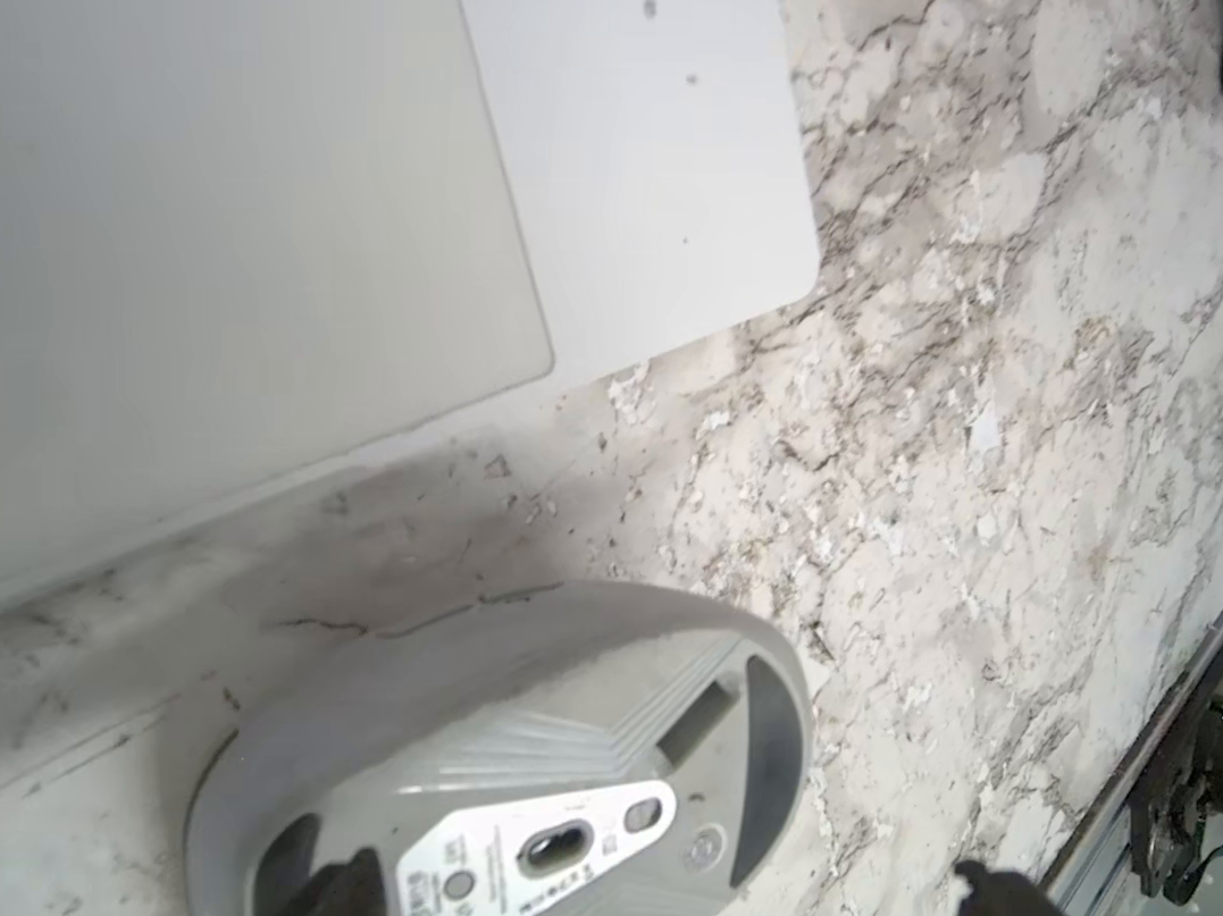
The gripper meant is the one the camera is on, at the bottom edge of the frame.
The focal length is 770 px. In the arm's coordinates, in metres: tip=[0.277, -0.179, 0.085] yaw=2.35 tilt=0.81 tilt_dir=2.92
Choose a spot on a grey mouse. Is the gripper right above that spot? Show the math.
Grey mouse: pixel (509, 815)
Spot straight below the gripper: (546, 816)
Gap right in the image ≈ -0.006 m
Gap up in the image ≈ 0.001 m
Image right, in the arm's axes = (cos(yaw), sin(yaw)) = (cos(2.35), sin(2.35)) = (-0.703, 0.711)
Image up, in the arm's axes = (-sin(yaw), cos(yaw)) = (-0.711, -0.703)
Move = gap right * image right + gap up * image up = -0.006 * (-0.703, 0.711) + 0.001 * (-0.711, -0.703) = (0.004, -0.005) m
New position = tip + move = (0.277, -0.179) + (0.004, -0.005) = (0.281, -0.184) m
Distance to move = sqrt(0.004^2 + (-0.005)^2) = 0.006 m
Lined up (within 0.02 m)? 0.006 < 0.02, so yes
